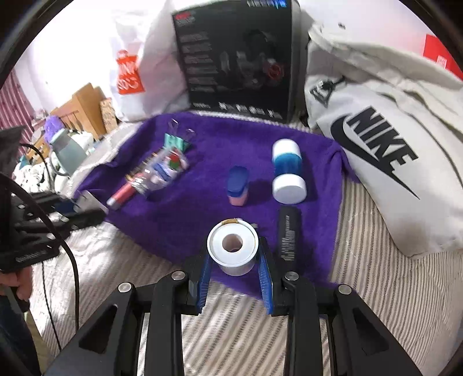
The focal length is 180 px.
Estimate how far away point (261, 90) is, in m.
0.259
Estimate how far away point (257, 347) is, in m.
0.119
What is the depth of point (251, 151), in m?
0.251
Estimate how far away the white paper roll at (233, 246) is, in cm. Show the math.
Actual size ≈ 2.9 cm
Endpoints: (216, 262), (254, 229)
Apparent size = sqrt((254 - 216)^2 + (262 - 229)^2) = 50 px
Distance from the camera = focal length * actual size / apparent size = 180 * 2.9 / 50 = 10.4 cm
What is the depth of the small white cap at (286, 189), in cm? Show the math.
Actual size ≈ 3.5 cm
Endpoints: (272, 189), (306, 189)
Apparent size = 306 - 272 = 34 px
Distance from the camera = focal length * actual size / apparent size = 180 * 3.5 / 34 = 18.5 cm
